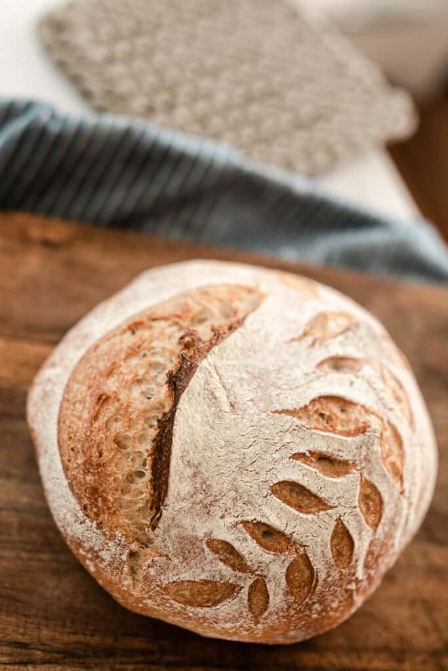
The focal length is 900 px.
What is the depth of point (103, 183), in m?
0.65
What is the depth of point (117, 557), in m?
0.48
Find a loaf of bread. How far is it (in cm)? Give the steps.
Position in the image: (233, 449)
Opposite edges: (48, 362), (411, 533)
Size in pixels = sqrt((411 - 48)**2 + (533 - 362)**2) = 401 px
Real size ~ 22.0 cm
Distance from the camera = focal length * real size / size in pixels = 900 * 22.0 / 401 = 49.4 cm
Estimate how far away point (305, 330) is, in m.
0.52
